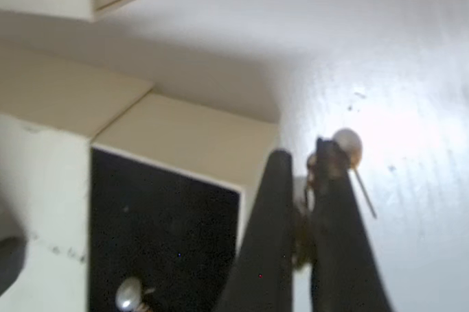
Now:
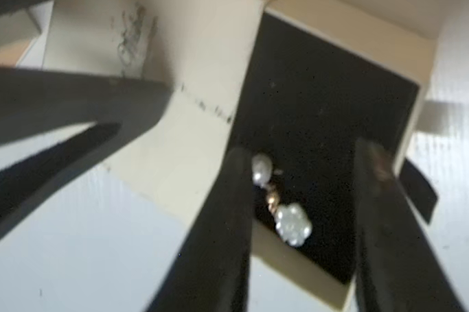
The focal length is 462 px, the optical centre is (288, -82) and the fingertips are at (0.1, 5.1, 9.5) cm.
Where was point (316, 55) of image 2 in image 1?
[153, 177]
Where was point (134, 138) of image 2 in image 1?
out of view
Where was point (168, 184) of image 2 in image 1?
out of view
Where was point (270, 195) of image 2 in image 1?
out of view
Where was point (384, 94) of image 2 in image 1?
[215, 204]
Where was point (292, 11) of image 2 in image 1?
[118, 141]
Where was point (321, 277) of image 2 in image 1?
out of view
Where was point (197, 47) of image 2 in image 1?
[40, 194]
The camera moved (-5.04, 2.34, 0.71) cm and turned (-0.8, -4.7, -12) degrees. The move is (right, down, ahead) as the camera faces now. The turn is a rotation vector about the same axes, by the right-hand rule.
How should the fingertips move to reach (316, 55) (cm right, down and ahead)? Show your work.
Same point in image 1: (153, 177)
Lens distortion: small
With the camera's turn undone = (153, 177) rotated by (0.8, 4.7, 12) degrees = (146, 134)
Disparity in x = 146 - 316 = -170 px
Pixels from centre = 146 - 288 = -142 px
Depth = (focal length · move right - pixels from centre · move ahead) / disparity = (462 · (-5.04) - (-142) · 0.71) / (-170) = (-2328.48 - (-100.82)) / (-170) = -2227.66 / (-170) = 13.1 cm
Right of the camera ≈ 0.8 cm
Down from the camera ≈ 3.6 cm
From the fingertips = (right, down, depth) - fingertips = (0.8, 3.6, 13.1) - (0.1, 5.1, 9.5) = (0.7, -1.5, 3.6) cm
Would closing now pinch that exact spot? no
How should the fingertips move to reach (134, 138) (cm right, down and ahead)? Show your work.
Same point in image 1: out of view, so can't triangulate
Depth ≈ 14.0 cm
Right of the camera ≈ -4.7 cm
Down from the camera ≈ 6.3 cm
From the fingertips = (right, down, depth) - fingertips = (-4.7, 6.3, 14.0) - (0.1, 5.1, 9.5) = (-4.8, 1.2, 4.5) cm
Would closing now pinch that exact spot? no
